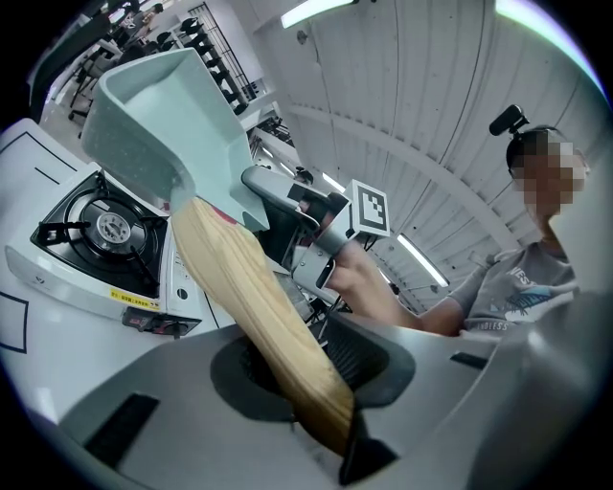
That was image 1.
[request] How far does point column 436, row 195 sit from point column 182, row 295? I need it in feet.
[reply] 8.2
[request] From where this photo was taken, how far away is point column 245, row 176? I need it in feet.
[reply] 0.5
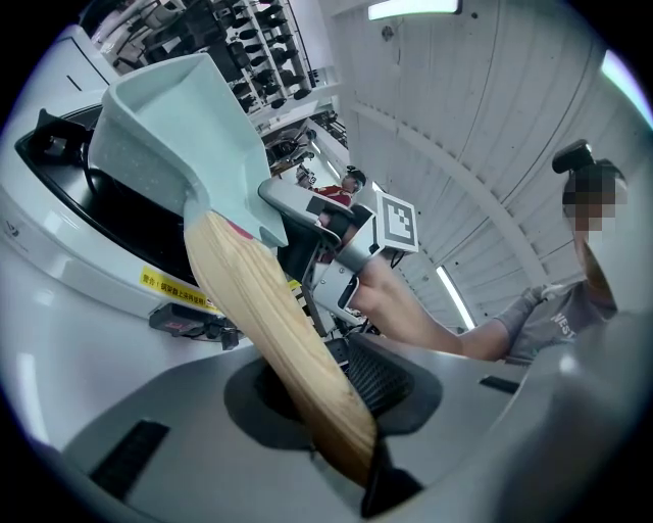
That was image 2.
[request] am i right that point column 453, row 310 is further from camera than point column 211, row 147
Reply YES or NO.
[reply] YES.
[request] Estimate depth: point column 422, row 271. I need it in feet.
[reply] 11.7
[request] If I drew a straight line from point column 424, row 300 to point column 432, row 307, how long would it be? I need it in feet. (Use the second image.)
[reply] 1.2
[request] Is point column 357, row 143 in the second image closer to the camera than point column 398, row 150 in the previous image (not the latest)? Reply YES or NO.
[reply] NO.
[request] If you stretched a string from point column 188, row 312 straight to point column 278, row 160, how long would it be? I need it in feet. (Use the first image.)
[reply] 19.5
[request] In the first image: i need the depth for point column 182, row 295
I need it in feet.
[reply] 0.7
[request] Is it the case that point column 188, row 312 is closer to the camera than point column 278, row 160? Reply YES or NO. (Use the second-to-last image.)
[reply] YES.
